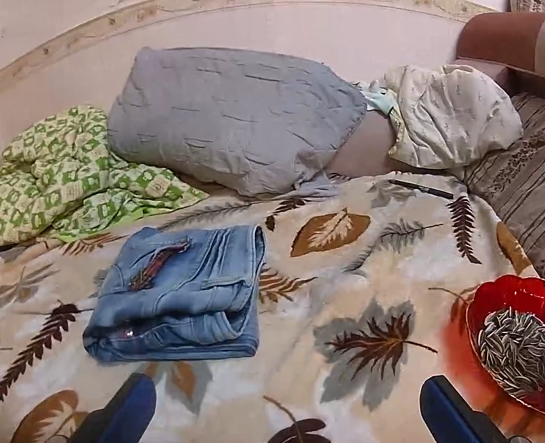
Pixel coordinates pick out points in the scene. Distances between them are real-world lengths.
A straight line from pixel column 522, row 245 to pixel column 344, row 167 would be 18.0 inches long.
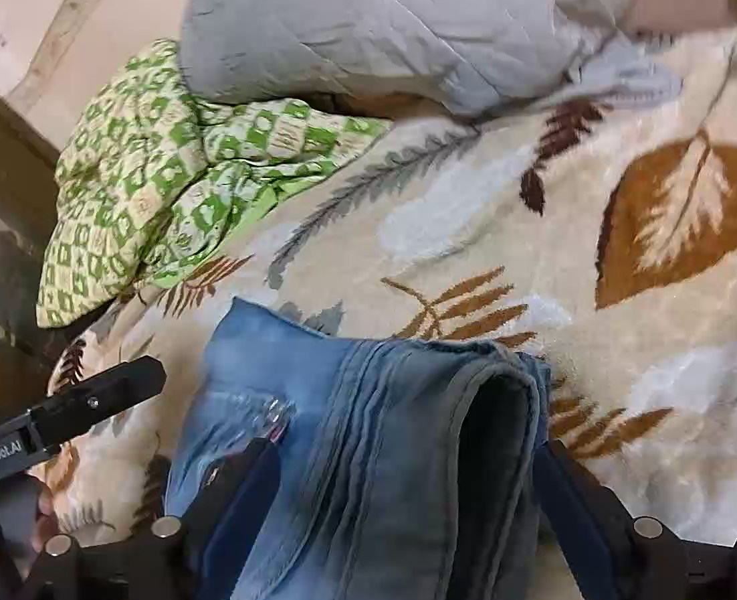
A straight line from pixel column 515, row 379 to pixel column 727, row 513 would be 4.1 inches long.
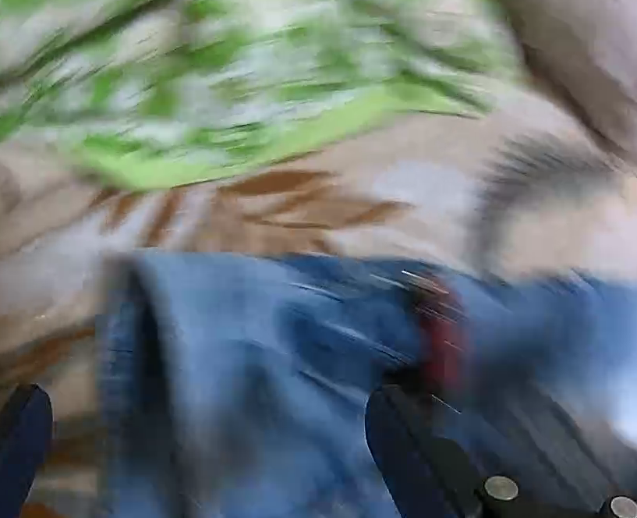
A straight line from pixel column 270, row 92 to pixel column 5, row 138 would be 4.9 inches long.
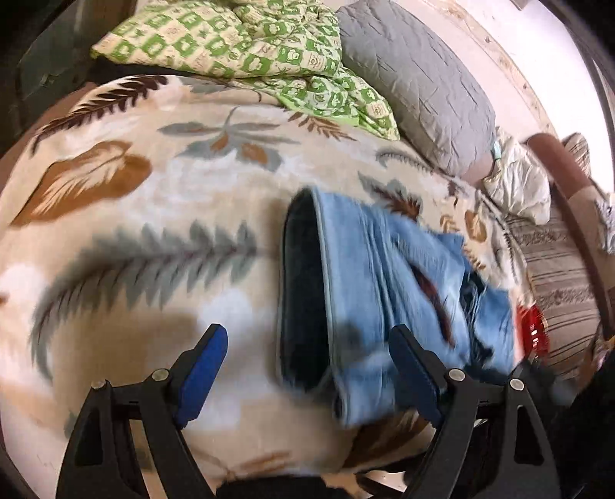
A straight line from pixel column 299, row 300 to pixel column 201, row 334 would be 2.8 inches long.
